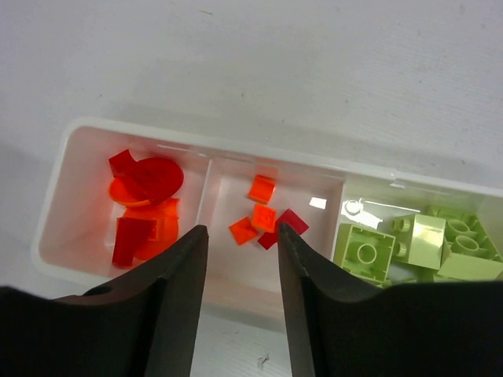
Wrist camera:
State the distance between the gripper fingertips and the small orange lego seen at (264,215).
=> around 6.7 cm
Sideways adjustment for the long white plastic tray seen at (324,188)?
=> 5.6 cm to the right
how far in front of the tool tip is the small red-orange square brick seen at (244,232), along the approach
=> around 4.2 cm
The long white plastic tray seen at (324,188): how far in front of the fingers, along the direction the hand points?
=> around 6.0 cm
